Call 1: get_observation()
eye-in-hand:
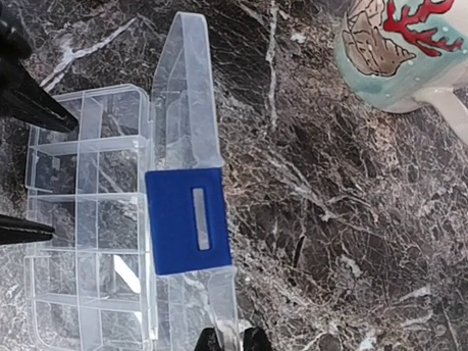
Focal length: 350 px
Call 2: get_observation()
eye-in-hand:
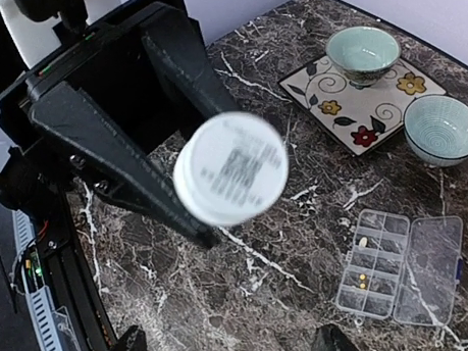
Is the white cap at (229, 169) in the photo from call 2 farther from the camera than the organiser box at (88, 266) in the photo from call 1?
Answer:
no
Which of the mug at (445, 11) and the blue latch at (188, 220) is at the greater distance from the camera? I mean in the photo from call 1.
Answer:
the mug
